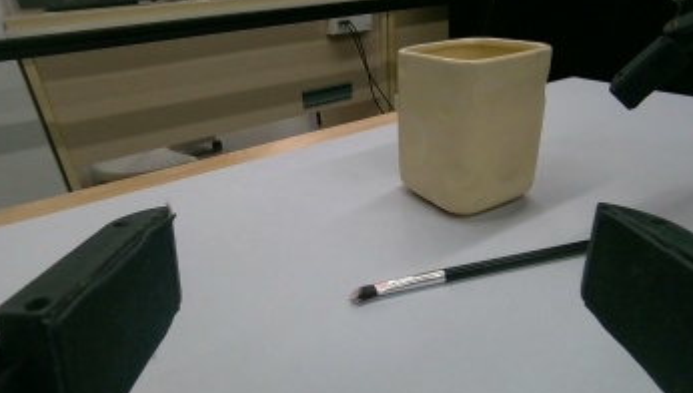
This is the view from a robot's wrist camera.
the cup depth (from camera) ... 27.4 centimeters
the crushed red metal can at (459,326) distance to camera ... not in view
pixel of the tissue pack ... can't see any tissue pack
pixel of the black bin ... not visible
brush in frame ... yes
